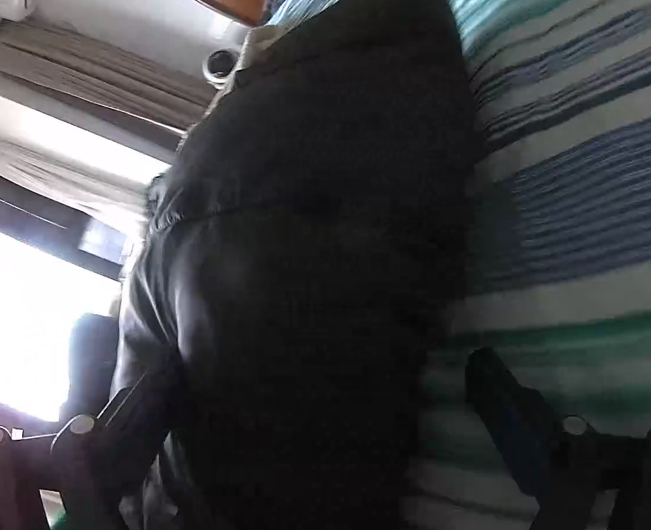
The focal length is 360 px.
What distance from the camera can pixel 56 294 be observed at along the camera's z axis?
222.6 centimetres

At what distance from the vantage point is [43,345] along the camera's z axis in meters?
2.12

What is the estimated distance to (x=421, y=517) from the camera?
0.12 m

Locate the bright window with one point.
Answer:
[11,298]

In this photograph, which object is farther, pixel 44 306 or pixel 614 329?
pixel 44 306

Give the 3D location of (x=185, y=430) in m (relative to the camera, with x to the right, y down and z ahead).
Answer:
(-0.045, 0.054, 0.103)

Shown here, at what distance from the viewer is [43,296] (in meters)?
2.17

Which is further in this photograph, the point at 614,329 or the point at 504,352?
the point at 504,352

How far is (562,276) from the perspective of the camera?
0.346ft

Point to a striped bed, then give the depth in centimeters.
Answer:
(626,169), 8.9 centimeters

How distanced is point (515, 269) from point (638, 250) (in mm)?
50

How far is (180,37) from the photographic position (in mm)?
1754

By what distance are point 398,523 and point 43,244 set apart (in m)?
3.01

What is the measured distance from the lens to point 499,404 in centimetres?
8.9

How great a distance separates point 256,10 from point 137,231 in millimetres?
1793

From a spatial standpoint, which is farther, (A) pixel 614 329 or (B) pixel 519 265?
(B) pixel 519 265

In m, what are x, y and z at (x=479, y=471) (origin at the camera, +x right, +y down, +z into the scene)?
(0.054, 0.074, 0.106)

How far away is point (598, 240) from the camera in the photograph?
96 millimetres

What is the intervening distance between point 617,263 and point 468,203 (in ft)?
0.25
